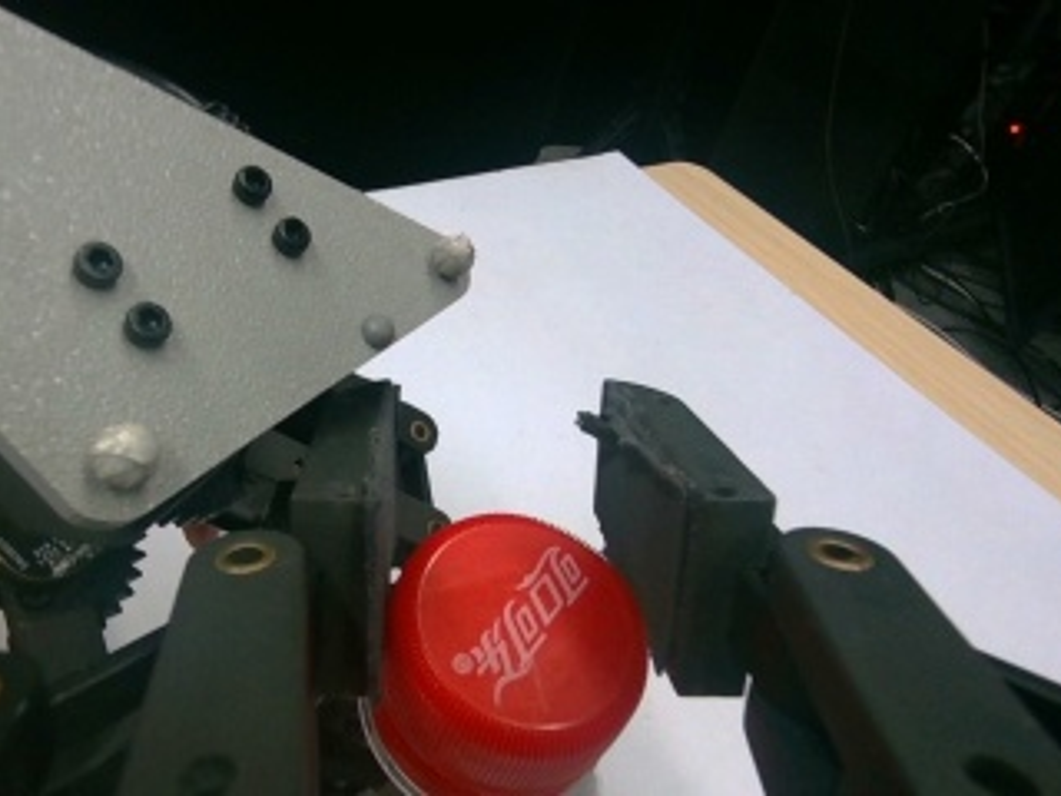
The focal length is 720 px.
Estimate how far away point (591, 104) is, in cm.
147.0
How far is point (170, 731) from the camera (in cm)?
5.8
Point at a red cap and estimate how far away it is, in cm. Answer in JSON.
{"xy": [515, 671], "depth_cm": 8.7}
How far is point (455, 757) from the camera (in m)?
0.086
